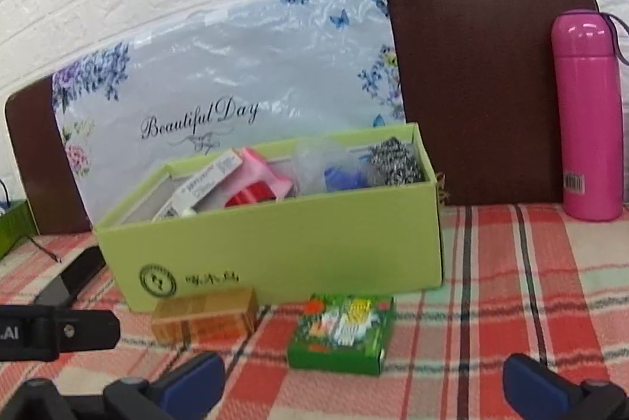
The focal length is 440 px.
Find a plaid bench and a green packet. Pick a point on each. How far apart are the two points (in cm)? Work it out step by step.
Plaid bench: pixel (566, 313), depth ≈ 27.8 cm
Green packet: pixel (342, 336), depth ≈ 27.4 cm
Offset in the image plane ≈ 15.5 cm
Depth offset = 27.8 - 27.4 = 0.4 cm
Straight-line distance = √(offset in the image plane² + depth offset²) = √(15.5² + 0.4²) = 15.5 cm
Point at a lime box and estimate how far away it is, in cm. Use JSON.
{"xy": [290, 250], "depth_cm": 31.3}
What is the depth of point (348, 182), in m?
0.363
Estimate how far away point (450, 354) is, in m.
0.271
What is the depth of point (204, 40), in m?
0.424
